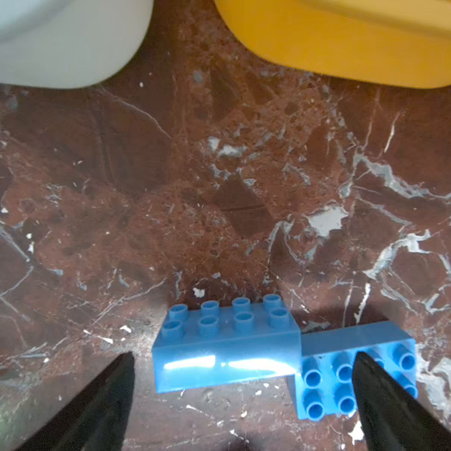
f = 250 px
The estimate for the length of the blue lego at x=217, y=345 is 6 cm.
The blue brick at x=322, y=390 sits 13 cm from the camera.
